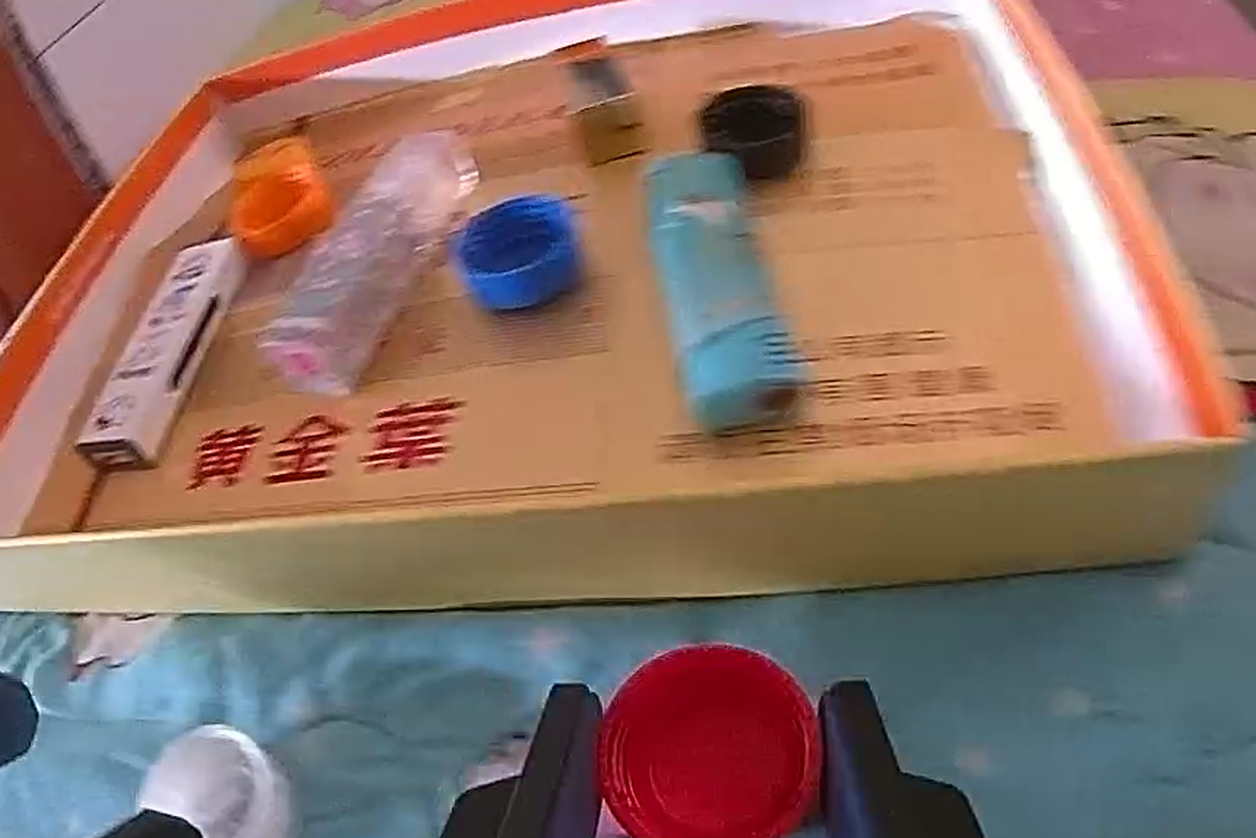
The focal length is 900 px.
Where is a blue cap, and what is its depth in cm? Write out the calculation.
Position in the image: (516, 250)
Edge pixels: (460, 273), (577, 234)
Size in the image = √((577 − 460)² + (273 − 234)²) = 123 px
Physical size ≈ 3.0 cm
Depth = focal length × physical size / size in the image = 900 × 3.0 / 123 = 22.0 cm
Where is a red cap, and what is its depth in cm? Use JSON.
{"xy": [711, 739], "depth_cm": 12.0}
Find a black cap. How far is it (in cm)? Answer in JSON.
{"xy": [752, 126], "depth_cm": 22.3}
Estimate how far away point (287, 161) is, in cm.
27.0
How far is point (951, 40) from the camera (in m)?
0.260
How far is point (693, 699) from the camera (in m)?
0.121
